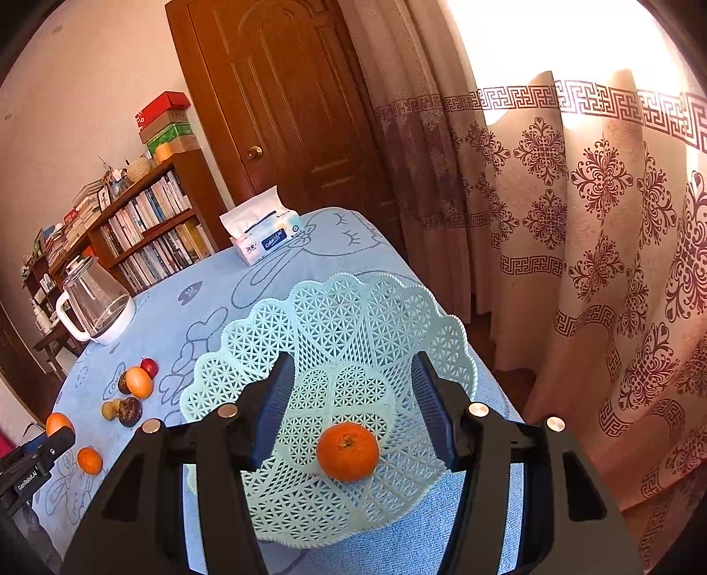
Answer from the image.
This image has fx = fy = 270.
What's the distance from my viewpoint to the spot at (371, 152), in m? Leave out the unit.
1.138
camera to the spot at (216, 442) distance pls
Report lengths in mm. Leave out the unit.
61
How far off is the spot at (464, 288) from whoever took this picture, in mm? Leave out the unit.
985
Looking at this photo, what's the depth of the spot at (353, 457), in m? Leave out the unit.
0.135
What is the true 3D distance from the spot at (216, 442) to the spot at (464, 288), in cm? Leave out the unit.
104.0
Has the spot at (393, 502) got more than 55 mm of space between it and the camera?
Yes.
